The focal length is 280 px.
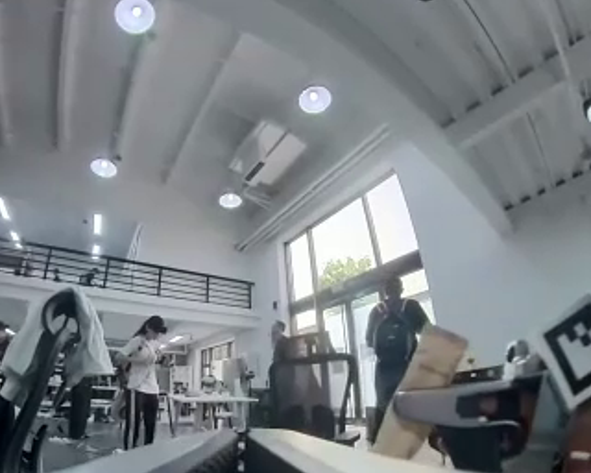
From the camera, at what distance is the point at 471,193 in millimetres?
2541

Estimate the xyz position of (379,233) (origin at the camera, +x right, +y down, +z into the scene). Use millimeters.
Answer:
(1504, -69, 5079)

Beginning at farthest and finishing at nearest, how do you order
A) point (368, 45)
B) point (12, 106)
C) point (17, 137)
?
point (17, 137) → point (12, 106) → point (368, 45)

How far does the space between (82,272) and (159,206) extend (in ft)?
7.857

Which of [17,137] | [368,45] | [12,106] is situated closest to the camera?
[368,45]

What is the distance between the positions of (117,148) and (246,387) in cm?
583.2

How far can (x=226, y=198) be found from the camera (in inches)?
231.73

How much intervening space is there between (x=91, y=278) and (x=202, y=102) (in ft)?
13.638

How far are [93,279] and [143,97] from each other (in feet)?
12.476

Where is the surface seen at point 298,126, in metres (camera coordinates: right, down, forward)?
(0.097, -2.172, 5.528)

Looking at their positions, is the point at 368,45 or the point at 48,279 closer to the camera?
the point at 368,45

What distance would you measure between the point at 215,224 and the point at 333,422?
6.268 meters

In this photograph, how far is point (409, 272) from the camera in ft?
14.533

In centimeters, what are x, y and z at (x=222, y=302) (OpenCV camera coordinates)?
(-167.7, 151.5, 618.3)

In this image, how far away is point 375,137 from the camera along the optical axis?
4.887 meters

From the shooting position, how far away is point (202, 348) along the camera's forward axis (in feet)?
21.904

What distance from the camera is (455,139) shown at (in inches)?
82.81

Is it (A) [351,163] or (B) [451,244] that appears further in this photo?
(A) [351,163]

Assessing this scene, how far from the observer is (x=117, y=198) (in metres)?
5.596

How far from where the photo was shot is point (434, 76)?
1.793 meters

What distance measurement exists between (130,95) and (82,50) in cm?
121.4

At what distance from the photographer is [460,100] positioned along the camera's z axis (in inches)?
77.18
